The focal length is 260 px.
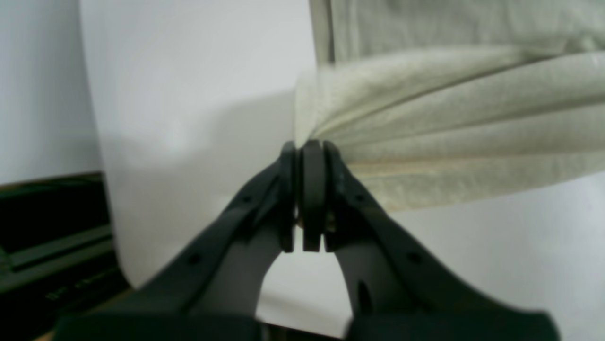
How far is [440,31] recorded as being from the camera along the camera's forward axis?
14.1 centimetres

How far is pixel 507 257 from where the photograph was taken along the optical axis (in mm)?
151

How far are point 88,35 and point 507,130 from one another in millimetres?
429

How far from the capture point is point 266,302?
0.784 feet

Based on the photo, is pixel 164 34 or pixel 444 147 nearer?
pixel 444 147

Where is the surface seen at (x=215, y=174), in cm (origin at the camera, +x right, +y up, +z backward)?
(-8.7, -0.2, -24.3)

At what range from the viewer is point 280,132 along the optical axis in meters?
0.209

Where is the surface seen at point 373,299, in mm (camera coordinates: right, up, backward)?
(18, -35, -72)

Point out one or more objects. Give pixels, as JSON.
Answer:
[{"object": "T-shirt", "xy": [424, 123]}]

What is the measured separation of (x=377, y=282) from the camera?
0.223 feet

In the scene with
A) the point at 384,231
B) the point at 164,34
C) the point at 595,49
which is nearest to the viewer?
the point at 384,231

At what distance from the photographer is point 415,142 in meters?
0.150

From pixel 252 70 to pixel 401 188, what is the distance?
0.153 meters

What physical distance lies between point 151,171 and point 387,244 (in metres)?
0.282

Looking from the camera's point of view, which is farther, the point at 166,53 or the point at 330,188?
the point at 166,53

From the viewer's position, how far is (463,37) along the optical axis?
0.137m

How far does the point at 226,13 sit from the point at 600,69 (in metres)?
0.248

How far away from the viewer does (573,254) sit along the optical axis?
0.138 metres
